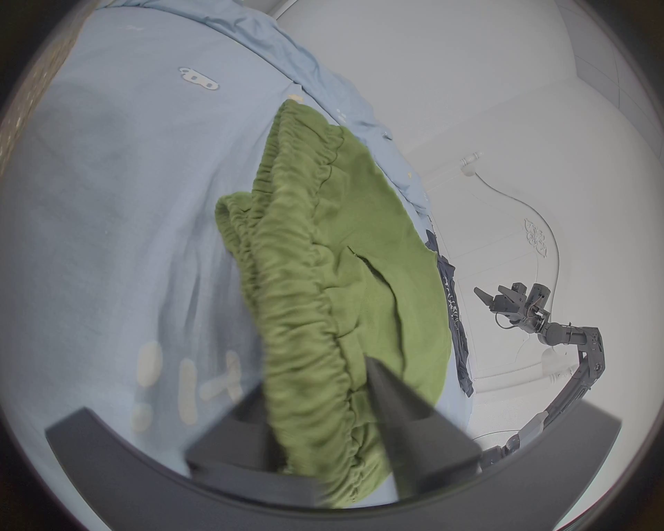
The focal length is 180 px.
Operator: Along the camera's optical axis, how much farther is pixel column 455, row 121 than pixel column 487, row 212 in inches? Return JSON.
Robot: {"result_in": 12.2}
Operator: Which of pixel column 485, row 320 and pixel column 204, row 202 is at the greater distance from the camera? Return JSON.
Robot: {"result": "pixel column 485, row 320"}
Operator: I'd like the distance from the camera to pixel column 426, row 131. Report lengths in inches. Return JSON.
Robot: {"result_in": 50.1}
